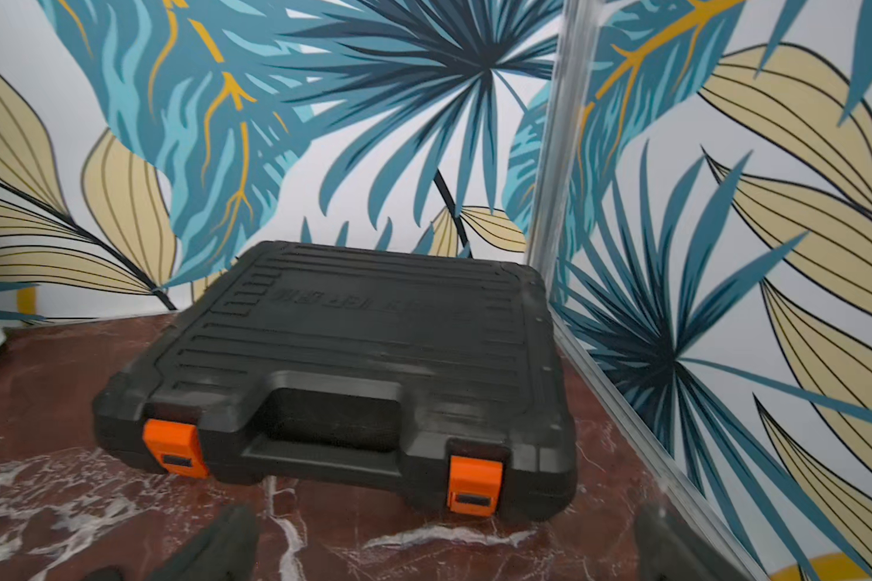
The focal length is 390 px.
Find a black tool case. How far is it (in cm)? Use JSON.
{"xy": [364, 343], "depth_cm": 35.4}
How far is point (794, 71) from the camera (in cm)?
27.4
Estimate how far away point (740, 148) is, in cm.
31.8
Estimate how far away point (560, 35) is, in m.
0.494
